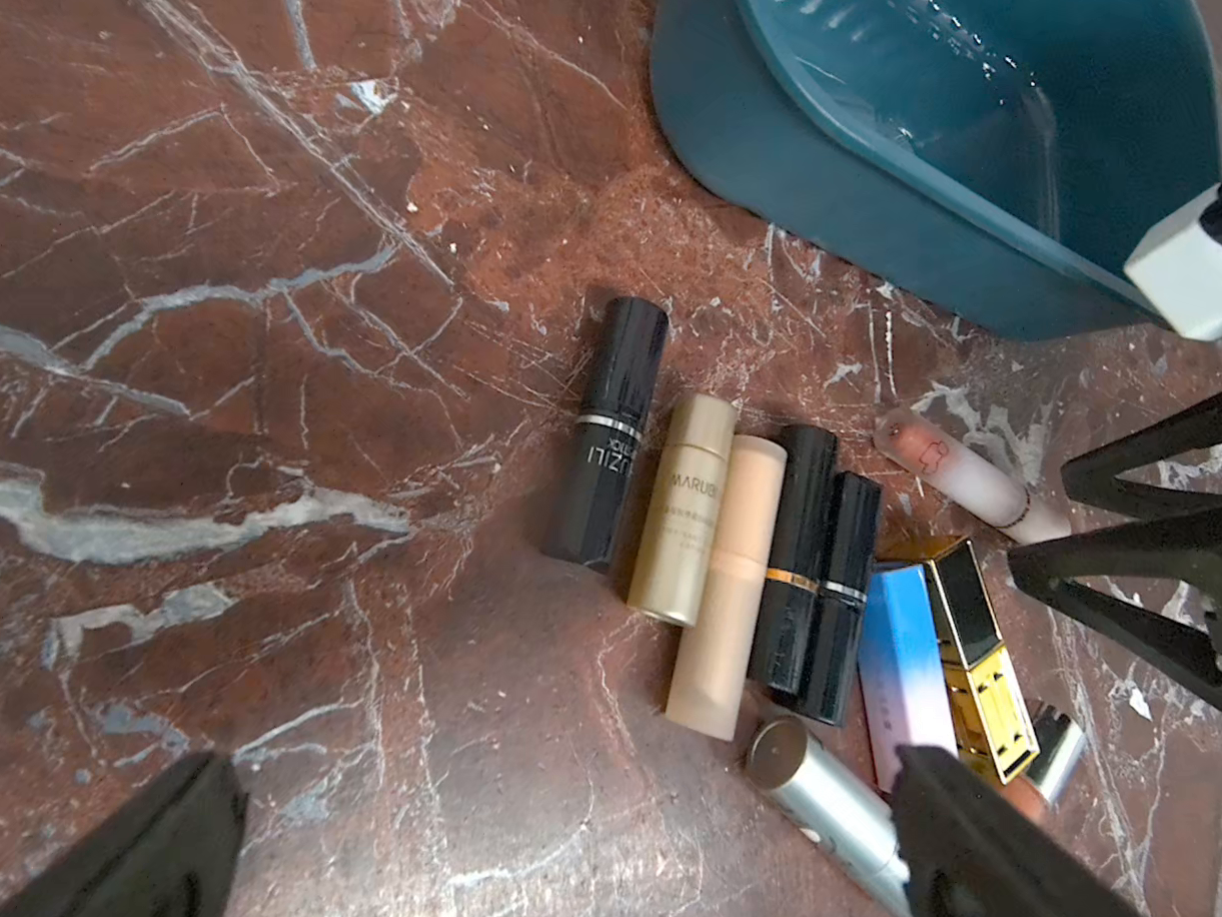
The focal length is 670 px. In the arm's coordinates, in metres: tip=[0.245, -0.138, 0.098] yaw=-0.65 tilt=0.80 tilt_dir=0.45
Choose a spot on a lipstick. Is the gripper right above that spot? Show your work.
Lipstick: pixel (615, 403)
Spot straight below the gripper: (416, 684)
Offset right in the picture ≈ 0.049 m
Offset up in the picture ≈ 0.070 m
Picture right, in the arm's axes = (cos(yaw), sin(yaw)) = (cos(-0.65), sin(-0.65)) = (0.796, -0.605)
Picture up, in the arm's axes = (-sin(yaw), cos(yaw)) = (0.605, 0.796)
Move = offset right · picture right + offset up · picture up = 0.049 · (0.796, -0.605) + 0.070 · (0.605, 0.796) = (0.081, 0.026) m
Target = tip + move = (0.245, -0.138) + (0.081, 0.026) = (0.326, -0.112) m
Distance to move = √(0.081² + 0.026²) = 0.085 m
Lined up (within 0.02 m)? 0.085 ≥ 0.02, so no
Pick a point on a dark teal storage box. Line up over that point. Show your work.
Dark teal storage box: pixel (936, 62)
Spot straight below the gripper: (416, 684)
Offset right in the picture ≈ 0.227 m
Offset up in the picture ≈ 0.239 m
Picture right, in the arm's axes = (cos(yaw), sin(yaw)) = (cos(-0.65), sin(-0.65)) = (0.796, -0.605)
Picture up, in the arm's axes = (-sin(yaw), cos(yaw)) = (0.605, 0.796)
Move = offset right · picture right + offset up · picture up = 0.227 · (0.796, -0.605) + 0.239 · (0.605, 0.796) = (0.325, 0.053) m
Target = tip + move = (0.245, -0.138) + (0.325, 0.053) = (0.570, -0.085) m
Distance to move = √(0.325² + 0.053²) = 0.329 m
Already lined up (within 0.02 m)? 0.329 ≥ 0.02, so no
